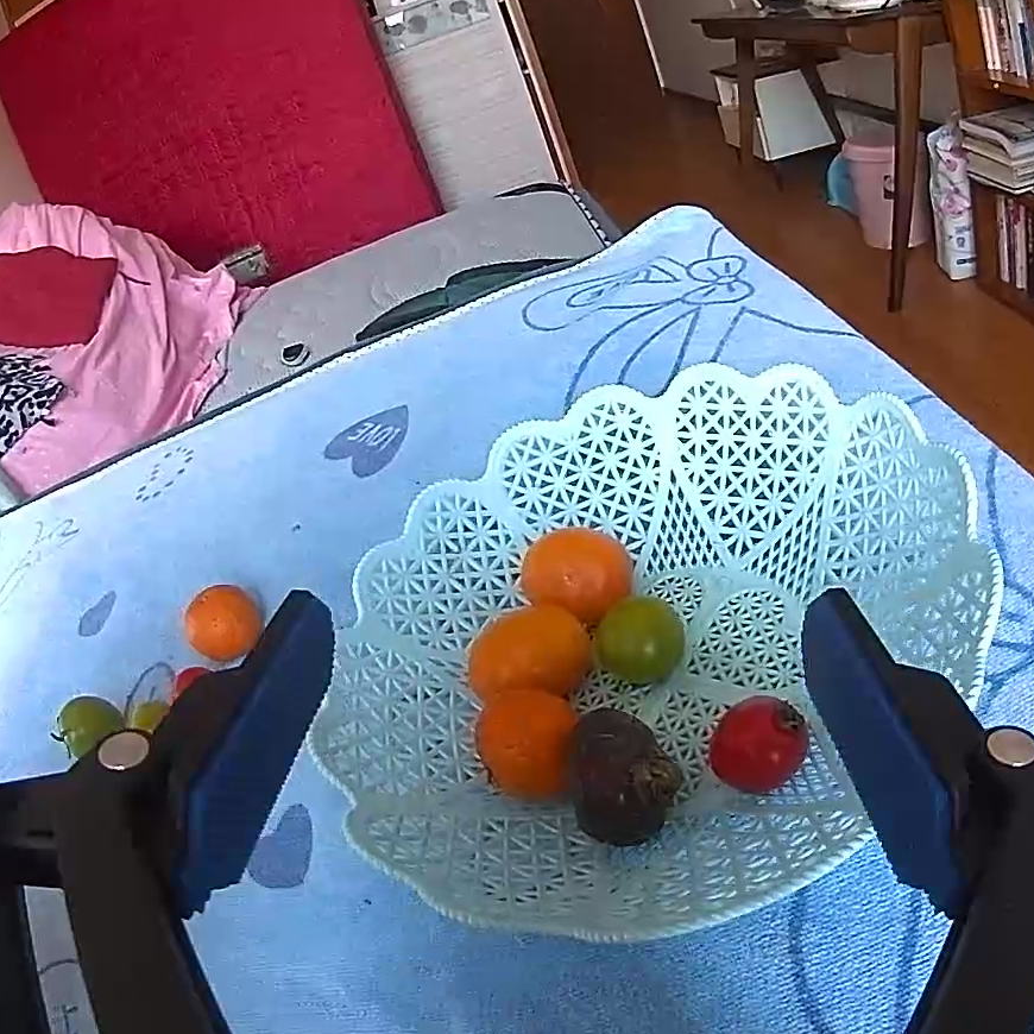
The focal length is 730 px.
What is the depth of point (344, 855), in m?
0.221
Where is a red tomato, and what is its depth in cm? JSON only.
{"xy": [758, 743], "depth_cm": 18.2}
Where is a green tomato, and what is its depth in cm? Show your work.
Location: (640, 637)
Edge pixels: (599, 621), (684, 658)
Span in pixels = sqrt((684 - 599)^2 + (658 - 621)^2) = 93 px
Actual span: about 3.1 cm
Distance from the camera = focal length * actual span / span in pixels = 730 * 3.1 / 93 = 24.3 cm
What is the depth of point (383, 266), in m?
2.019
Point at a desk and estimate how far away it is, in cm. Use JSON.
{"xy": [820, 25], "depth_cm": 155.4}
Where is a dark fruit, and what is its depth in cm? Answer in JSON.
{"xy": [624, 775], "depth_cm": 17.7}
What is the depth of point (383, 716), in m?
0.228
